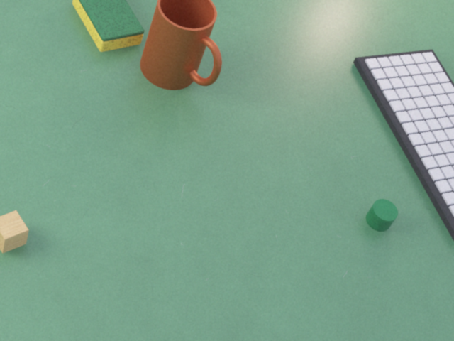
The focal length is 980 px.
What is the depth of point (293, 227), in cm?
115.2
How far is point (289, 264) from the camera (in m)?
1.12
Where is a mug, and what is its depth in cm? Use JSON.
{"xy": [179, 45], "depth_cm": 116.9}
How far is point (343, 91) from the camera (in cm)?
131.4
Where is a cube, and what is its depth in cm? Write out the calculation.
Location: (12, 231)
Opposite edges: (4, 214), (17, 247)
Apparent size = √((17 - 4)² + (247 - 214)²) = 35 px
Real size ≈ 3.7 cm
Depth = focal length · real size / apparent size = 980 · 3.7 / 35 = 103.6 cm
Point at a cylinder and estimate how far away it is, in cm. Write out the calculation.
Location: (381, 215)
Opposite edges: (373, 228), (390, 202)
Apparent size = √((390 - 373)² + (228 - 202)²) = 31 px
Real size ≈ 3.8 cm
Depth = focal length · real size / apparent size = 980 · 3.8 / 31 = 120.1 cm
